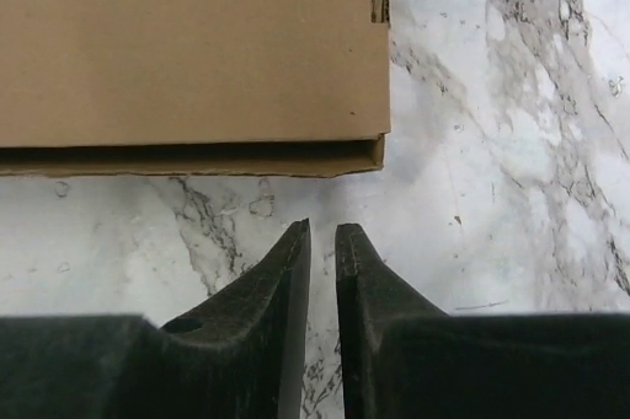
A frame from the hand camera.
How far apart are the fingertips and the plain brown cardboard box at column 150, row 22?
7.6 centimetres

